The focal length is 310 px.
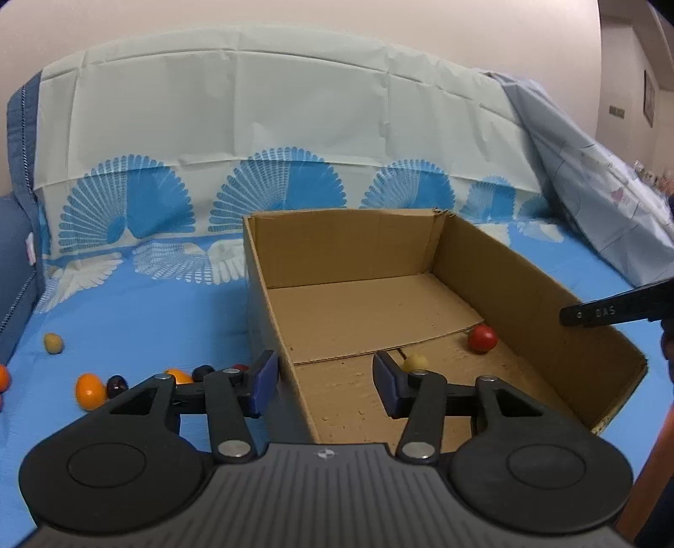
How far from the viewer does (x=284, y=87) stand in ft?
1.667

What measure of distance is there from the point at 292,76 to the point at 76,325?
0.562 meters

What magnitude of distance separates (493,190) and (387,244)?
58.1 centimetres

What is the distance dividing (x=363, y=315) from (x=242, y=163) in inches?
13.83

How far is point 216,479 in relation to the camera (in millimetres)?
49

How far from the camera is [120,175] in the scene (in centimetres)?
43.8

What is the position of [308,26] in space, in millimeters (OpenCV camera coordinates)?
(-49, -624, 578)

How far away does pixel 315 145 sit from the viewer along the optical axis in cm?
57.1

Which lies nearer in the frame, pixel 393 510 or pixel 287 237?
pixel 393 510

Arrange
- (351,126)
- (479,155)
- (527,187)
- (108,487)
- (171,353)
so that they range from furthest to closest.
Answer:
(527,187) → (479,155) → (351,126) → (171,353) → (108,487)

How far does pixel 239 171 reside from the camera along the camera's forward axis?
1.714 ft

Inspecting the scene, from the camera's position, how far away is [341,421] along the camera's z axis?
0.240m

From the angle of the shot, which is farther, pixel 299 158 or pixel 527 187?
pixel 527 187

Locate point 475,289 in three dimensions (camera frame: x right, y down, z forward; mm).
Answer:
(196, 10, 388)

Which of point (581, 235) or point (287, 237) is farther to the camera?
point (581, 235)

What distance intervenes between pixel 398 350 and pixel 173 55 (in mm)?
604

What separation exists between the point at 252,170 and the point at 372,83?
1.057 ft

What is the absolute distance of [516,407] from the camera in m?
0.074

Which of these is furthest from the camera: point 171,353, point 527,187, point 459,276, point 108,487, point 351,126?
point 527,187

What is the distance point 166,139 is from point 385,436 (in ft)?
1.796

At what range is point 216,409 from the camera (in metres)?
0.076

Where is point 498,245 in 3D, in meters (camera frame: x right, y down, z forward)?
(0.207, -0.045, 0.343)

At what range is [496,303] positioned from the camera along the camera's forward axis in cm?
35.5
